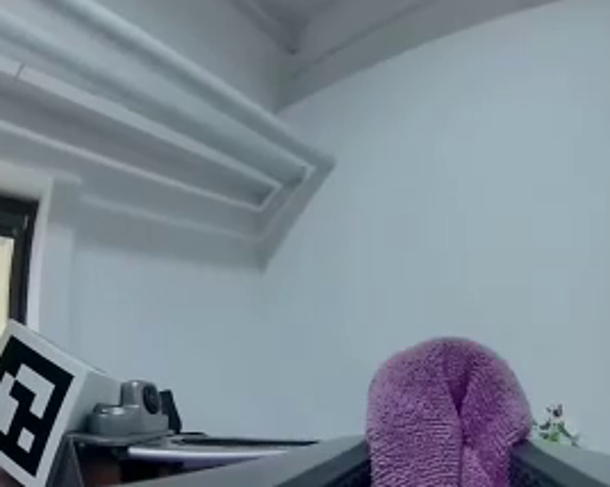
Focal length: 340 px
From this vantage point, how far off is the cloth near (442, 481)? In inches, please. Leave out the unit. 3.2
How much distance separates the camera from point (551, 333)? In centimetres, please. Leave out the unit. 92.8
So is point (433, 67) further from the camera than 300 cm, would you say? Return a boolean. False
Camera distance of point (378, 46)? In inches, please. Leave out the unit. 74.2
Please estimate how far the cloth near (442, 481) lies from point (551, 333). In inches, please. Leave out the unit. 46.2
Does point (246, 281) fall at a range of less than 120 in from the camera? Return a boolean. True
